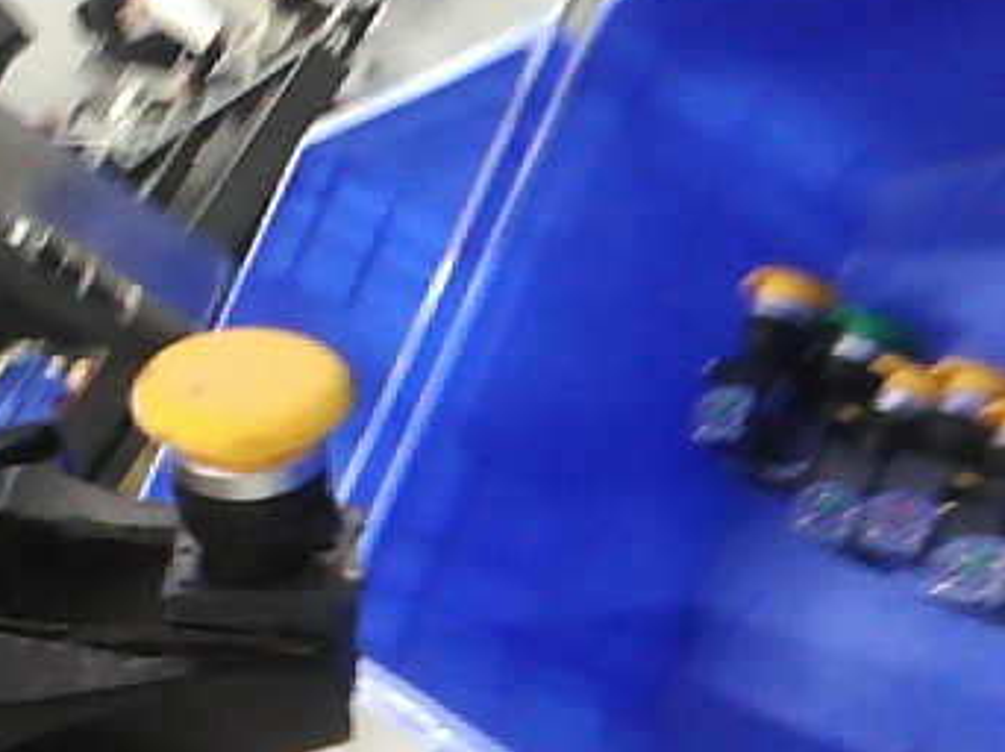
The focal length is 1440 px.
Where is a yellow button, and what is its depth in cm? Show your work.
Location: (242, 398)
Edges: (133, 400), (351, 400)
Size in pixels = 351 − 133 = 218 px
Physical size ≈ 3.8 cm
Depth = focal length × physical size / size in pixels = 1440 × 3.8 / 218 = 25.1 cm
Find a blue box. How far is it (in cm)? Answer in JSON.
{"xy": [968, 89], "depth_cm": 55.4}
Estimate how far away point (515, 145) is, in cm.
66.5
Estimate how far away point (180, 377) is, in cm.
25.4
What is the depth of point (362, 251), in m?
1.08
